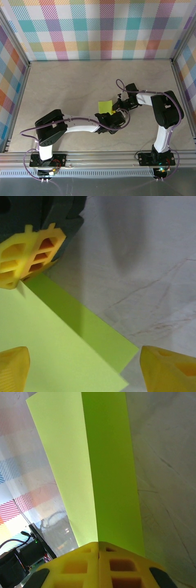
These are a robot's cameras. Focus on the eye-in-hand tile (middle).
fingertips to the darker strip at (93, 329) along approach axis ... 1.1 inches
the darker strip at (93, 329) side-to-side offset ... 0.3 inches right
